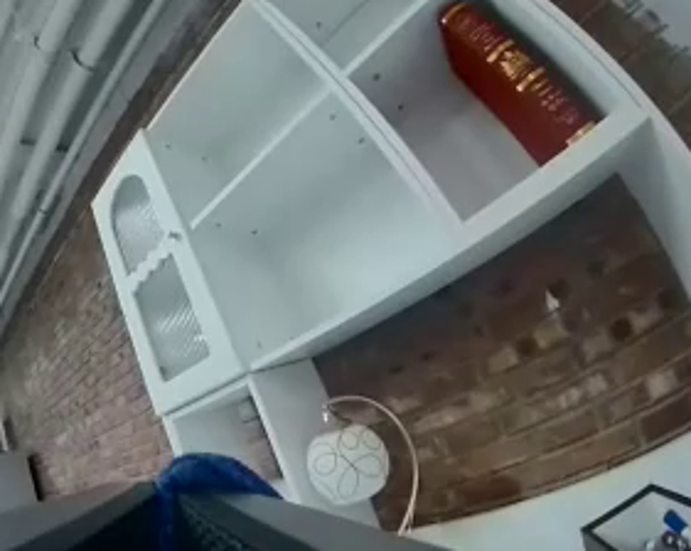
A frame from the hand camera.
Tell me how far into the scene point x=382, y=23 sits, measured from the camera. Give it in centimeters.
Its depth is about 82.9 cm.
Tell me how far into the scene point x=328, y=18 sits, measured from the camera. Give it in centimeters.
Its depth is about 82.4 cm.
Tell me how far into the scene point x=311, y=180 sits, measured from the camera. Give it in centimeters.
Its depth is about 82.2 cm.
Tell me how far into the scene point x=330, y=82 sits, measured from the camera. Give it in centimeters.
Its depth is about 61.0 cm.
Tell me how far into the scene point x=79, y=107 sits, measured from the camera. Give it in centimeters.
Its depth is about 119.9 cm.
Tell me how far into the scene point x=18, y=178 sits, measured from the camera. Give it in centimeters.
Its depth is about 123.8 cm.
